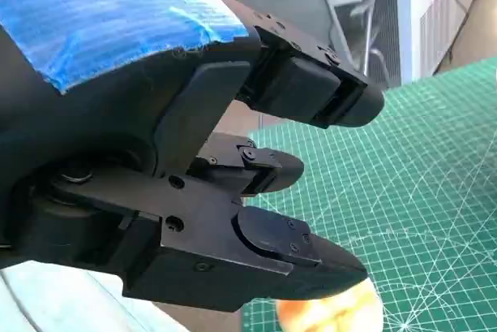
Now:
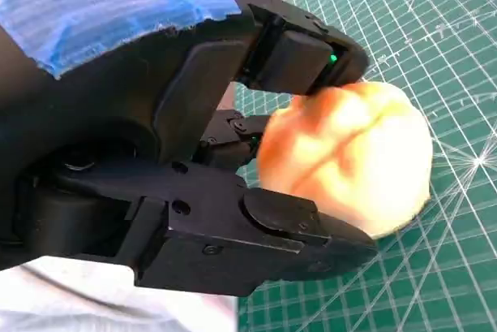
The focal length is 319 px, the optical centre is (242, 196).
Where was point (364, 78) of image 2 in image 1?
hidden
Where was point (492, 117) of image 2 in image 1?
[413, 299]
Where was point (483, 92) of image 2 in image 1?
[408, 283]
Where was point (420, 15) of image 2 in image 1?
[377, 218]
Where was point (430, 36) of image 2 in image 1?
[382, 235]
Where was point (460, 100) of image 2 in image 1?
[397, 283]
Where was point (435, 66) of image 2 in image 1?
[384, 257]
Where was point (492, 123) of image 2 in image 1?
[413, 303]
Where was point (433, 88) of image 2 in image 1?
[382, 270]
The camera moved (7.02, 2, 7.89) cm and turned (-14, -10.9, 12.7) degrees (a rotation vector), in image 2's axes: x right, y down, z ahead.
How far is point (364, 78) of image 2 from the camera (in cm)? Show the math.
Same point in image 1: hidden, so can't triangulate
Depth ~ 17.7 cm
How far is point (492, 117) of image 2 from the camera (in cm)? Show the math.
Same point in image 1: (413, 299)
Lens distortion: small
Corrected for the turn = (413, 299) rotated by (14, 10.9, -12.7) degrees = (505, 176)
Parallax in y = 176 - 117 = 59 px
Pixels from centre = 176 - 196 = -20 px
Depth = (focal length * move down - pixels from centre * move ahead) / parallax = (319 * 2 - (-20) * 7.89) / 59 = (638 - (-157.8)) / 59 = 795.8 / 59 = 13.5 cm
